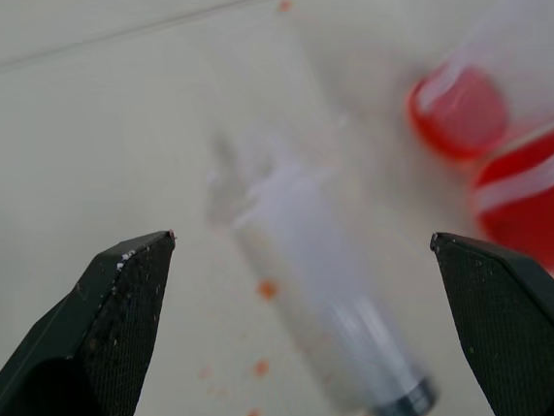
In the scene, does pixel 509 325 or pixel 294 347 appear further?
pixel 294 347

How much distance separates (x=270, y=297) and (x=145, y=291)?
0.365 feet

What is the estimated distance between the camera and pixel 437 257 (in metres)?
0.102

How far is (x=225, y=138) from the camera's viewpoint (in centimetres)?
20.6

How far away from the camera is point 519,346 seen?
0.221 feet

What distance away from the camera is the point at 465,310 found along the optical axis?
8.6 centimetres

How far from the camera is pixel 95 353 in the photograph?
59 millimetres

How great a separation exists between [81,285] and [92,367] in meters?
0.015

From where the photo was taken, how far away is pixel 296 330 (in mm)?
184

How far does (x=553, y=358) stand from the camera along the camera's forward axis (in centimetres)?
6.0

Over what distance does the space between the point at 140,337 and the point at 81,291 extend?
0.017 meters

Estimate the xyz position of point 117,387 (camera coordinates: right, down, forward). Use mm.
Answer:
(-28, 32, 66)

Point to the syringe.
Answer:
[317, 302]

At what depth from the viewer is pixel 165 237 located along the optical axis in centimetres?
9.7

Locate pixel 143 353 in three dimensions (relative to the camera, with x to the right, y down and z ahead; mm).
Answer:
(-28, 30, 78)

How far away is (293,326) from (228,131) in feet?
0.352

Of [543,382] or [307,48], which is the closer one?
[543,382]

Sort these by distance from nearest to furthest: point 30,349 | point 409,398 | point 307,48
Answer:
1. point 30,349
2. point 409,398
3. point 307,48
